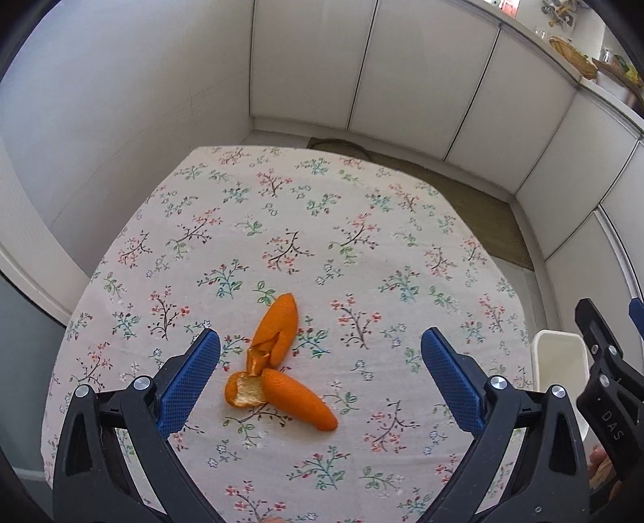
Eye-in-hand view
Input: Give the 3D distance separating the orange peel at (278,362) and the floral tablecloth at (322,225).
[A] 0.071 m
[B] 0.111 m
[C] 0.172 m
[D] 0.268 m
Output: [C] 0.172 m
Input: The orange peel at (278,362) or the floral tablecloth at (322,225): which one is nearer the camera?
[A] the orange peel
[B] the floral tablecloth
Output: [A] the orange peel
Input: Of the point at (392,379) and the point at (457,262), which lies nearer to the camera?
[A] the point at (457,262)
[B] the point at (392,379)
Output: [B] the point at (392,379)
